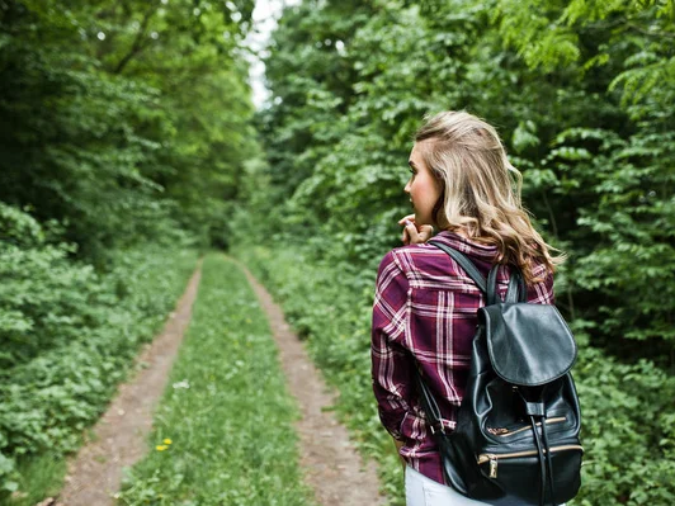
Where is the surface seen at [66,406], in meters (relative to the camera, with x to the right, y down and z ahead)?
(-2.80, 1.59, 5.10)

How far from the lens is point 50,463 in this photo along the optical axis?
4.26 metres

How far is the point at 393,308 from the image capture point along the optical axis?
4.71 ft

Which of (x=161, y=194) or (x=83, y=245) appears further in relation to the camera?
(x=161, y=194)

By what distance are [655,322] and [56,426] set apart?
20.8ft

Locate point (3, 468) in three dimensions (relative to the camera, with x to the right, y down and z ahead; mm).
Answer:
(-2492, 1607, 3679)

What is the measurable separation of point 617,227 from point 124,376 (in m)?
6.55

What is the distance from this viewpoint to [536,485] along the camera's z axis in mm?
1325

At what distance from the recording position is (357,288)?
9209 mm

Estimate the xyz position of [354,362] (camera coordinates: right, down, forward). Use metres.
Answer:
(0.23, 1.48, 6.68)

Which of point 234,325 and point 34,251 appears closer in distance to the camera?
point 34,251

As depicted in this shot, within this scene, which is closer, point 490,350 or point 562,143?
point 490,350

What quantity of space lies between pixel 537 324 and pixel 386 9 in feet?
36.1

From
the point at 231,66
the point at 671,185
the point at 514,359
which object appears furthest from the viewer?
the point at 231,66

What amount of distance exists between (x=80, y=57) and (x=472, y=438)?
8358 millimetres

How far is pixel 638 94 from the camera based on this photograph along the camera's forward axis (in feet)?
12.0

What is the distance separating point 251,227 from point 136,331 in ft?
71.9

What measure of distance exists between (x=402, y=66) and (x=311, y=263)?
814 cm

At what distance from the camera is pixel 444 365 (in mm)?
1409

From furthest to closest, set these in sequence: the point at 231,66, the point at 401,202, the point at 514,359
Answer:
the point at 231,66 > the point at 401,202 > the point at 514,359

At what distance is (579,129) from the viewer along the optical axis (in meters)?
5.30

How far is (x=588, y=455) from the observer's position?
3.90 metres

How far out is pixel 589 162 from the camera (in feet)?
20.3
